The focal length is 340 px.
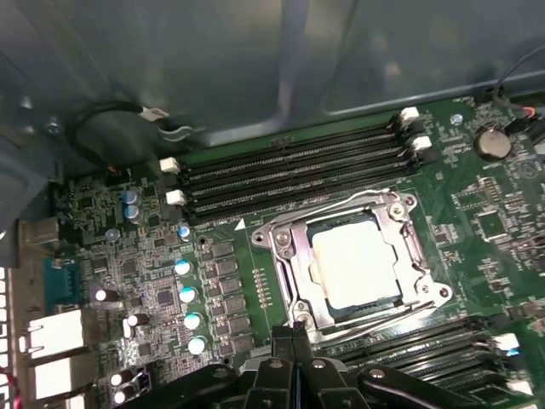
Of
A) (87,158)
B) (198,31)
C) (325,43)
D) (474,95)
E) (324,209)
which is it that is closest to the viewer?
(198,31)

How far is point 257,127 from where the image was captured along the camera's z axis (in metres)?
0.210

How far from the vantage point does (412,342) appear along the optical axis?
181 millimetres

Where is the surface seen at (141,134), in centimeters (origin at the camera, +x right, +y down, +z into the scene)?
(-7.0, -4.0, 18.3)

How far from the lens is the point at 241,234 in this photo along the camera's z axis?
7.75 inches

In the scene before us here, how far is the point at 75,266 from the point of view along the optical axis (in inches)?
7.35

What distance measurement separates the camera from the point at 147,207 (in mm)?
200

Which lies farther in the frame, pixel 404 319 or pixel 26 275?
pixel 404 319

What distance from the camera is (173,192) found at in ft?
0.603

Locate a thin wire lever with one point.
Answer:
(363, 192)

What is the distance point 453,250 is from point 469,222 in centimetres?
2.1

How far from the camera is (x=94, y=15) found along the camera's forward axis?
114mm

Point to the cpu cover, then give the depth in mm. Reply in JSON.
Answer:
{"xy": [285, 256], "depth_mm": 191}

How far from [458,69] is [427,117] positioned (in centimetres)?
3.4

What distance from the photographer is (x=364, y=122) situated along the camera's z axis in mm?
219

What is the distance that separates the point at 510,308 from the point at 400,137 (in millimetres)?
116

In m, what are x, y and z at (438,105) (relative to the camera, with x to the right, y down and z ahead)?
(0.114, -0.070, 0.227)

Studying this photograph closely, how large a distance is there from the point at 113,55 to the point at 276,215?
11.5 cm

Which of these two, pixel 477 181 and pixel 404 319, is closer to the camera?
pixel 404 319
